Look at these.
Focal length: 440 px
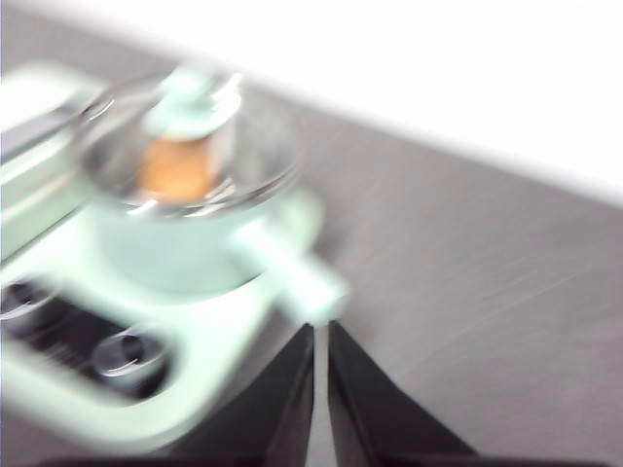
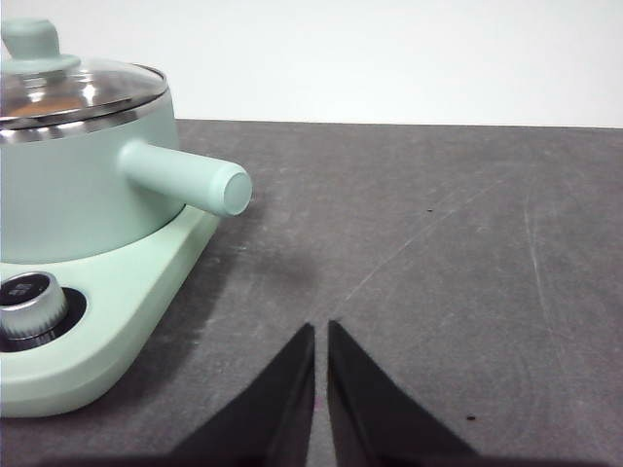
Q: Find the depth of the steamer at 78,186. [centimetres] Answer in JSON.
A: {"estimate_cm": 26.5}
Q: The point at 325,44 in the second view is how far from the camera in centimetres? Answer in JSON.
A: {"estimate_cm": 66.0}
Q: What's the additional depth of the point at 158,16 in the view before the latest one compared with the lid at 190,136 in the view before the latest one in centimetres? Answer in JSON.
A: {"estimate_cm": 45.7}
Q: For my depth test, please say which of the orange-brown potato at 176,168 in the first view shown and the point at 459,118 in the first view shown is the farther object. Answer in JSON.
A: {"estimate": "point at 459,118 in the first view shown"}
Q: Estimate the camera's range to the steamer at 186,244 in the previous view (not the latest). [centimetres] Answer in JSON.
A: {"estimate_cm": 29.2}
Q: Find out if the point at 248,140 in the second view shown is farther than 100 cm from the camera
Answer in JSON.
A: {"estimate": false}
